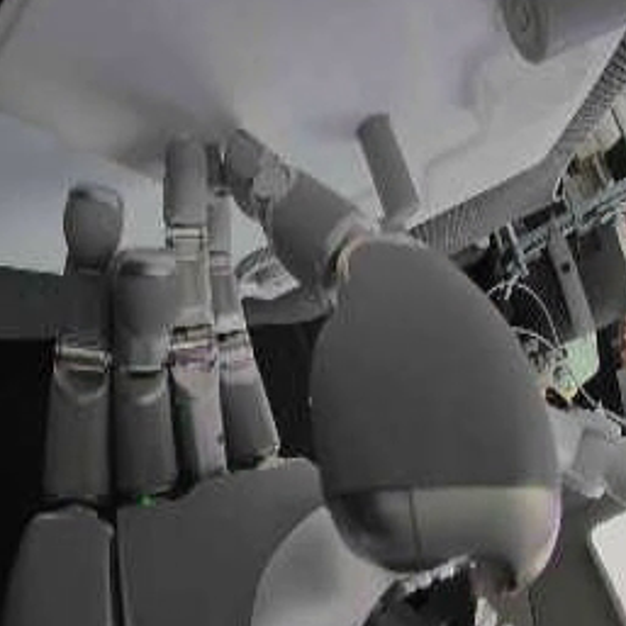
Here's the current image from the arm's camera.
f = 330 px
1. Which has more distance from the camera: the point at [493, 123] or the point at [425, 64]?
The point at [493, 123] is more distant.
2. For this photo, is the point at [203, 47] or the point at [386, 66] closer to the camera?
Going with the point at [203, 47].
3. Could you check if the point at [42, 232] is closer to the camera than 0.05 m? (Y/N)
N
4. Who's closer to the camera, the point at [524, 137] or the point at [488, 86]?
It looks like the point at [488, 86] is nearer.
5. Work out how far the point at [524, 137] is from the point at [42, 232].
I get 0.35 m.
